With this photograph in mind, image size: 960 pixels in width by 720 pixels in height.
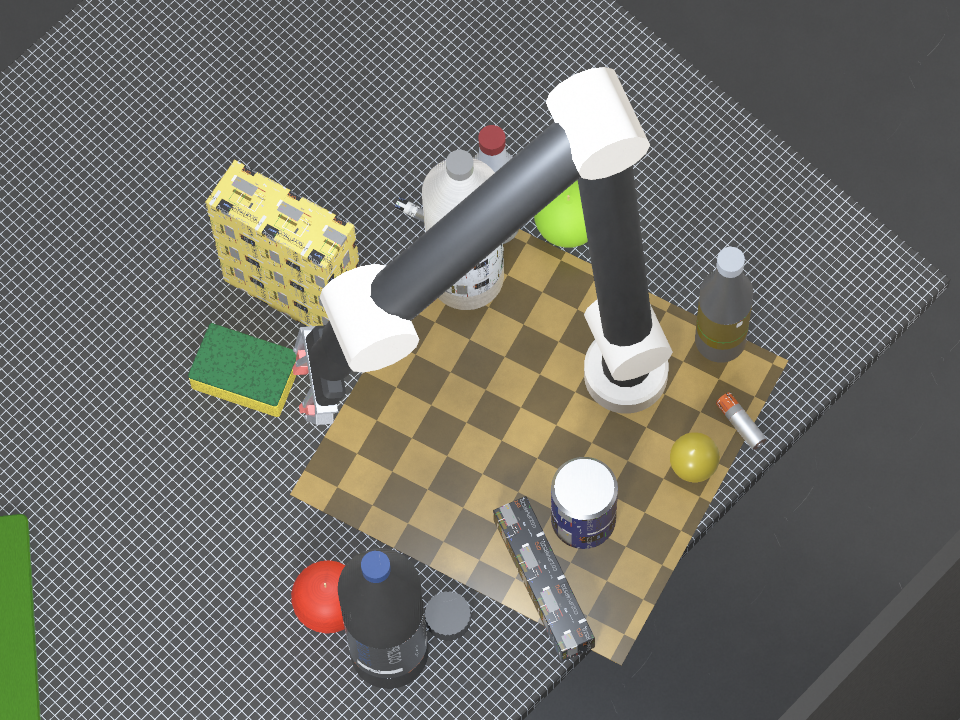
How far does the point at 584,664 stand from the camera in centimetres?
444.0

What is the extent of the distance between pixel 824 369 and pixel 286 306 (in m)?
0.627

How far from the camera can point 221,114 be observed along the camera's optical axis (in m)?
3.883

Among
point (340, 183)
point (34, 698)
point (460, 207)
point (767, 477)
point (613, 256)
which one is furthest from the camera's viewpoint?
point (767, 477)

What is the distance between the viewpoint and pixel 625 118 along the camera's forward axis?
3057 millimetres

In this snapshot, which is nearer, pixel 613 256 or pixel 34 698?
pixel 613 256

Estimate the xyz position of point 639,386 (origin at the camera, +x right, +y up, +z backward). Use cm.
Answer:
(18.2, -3.0, -370.4)

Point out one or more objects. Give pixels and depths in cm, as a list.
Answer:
- ball (694, 457): 364.9 cm
- cap (448, 616): 362.0 cm

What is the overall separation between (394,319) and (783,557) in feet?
4.809

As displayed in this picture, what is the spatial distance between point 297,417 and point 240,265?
0.614ft

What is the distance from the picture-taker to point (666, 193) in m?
3.833

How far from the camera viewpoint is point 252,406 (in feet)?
12.242

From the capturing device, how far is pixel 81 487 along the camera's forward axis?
3711 millimetres

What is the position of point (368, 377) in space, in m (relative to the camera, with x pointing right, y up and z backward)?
(-0.129, -0.020, -3.752)

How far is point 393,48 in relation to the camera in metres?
3.911

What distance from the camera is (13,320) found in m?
3.789

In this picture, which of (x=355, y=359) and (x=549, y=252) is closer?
(x=355, y=359)

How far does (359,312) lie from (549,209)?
646 mm
